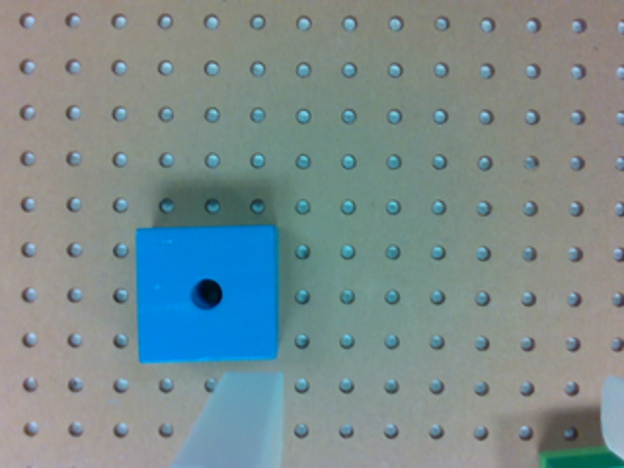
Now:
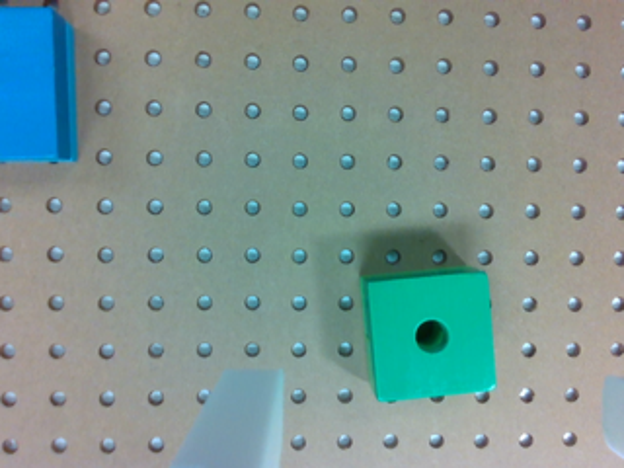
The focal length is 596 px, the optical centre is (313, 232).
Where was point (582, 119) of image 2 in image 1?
out of view
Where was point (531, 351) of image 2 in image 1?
out of view
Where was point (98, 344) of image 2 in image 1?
out of view
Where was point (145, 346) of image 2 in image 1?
out of view
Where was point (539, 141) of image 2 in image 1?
out of view
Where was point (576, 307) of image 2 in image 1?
out of view
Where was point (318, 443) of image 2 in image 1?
out of view
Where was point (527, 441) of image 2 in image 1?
out of view
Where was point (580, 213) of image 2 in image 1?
out of view
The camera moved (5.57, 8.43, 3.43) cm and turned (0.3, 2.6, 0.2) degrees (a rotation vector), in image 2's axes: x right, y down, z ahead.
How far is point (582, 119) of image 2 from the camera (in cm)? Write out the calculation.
In image 1: out of view, so can't triangulate
Depth by eye: about 31.7 cm
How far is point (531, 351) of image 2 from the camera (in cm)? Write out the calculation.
In image 1: out of view, so can't triangulate
Depth by eye: about 31.9 cm
